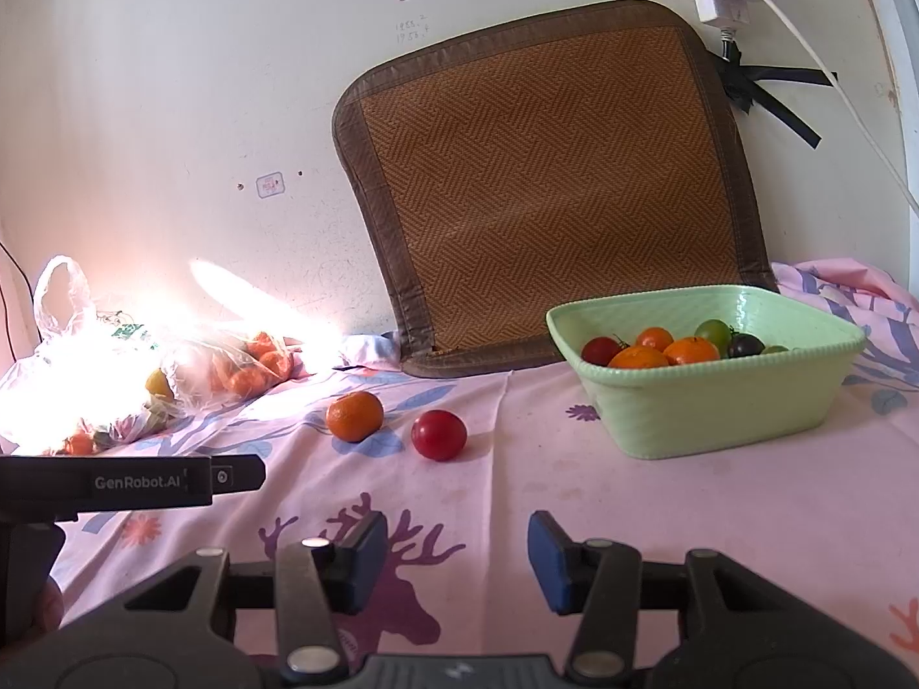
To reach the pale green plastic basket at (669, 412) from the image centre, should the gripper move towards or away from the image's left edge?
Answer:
away from
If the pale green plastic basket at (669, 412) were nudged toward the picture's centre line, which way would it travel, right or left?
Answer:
left
